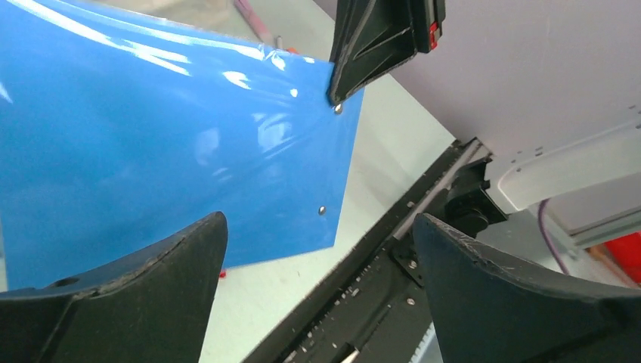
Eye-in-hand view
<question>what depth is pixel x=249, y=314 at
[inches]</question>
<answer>14.5in</answer>
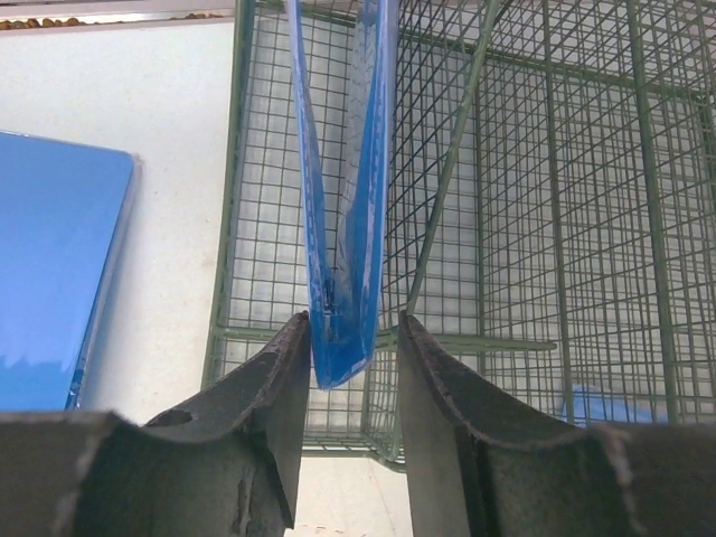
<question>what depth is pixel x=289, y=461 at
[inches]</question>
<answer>3.9in</answer>
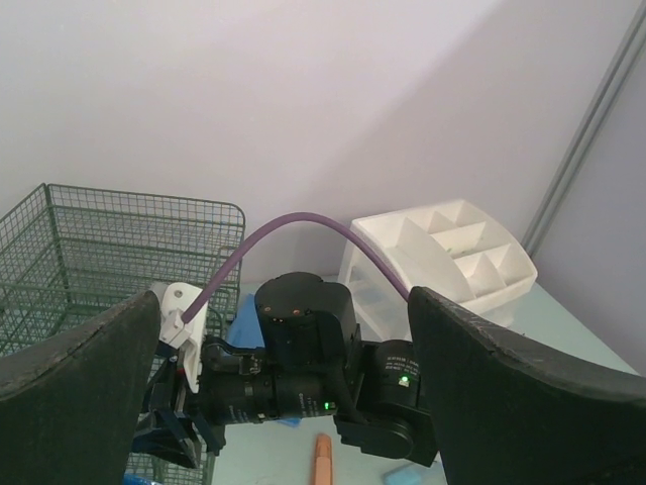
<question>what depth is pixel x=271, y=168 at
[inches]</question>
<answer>29.5in</answer>
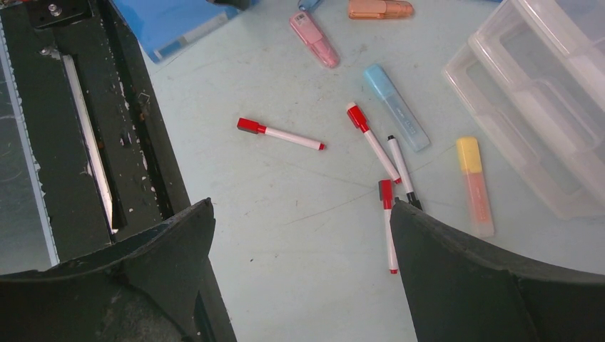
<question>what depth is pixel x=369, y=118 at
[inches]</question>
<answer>14.9in</answer>
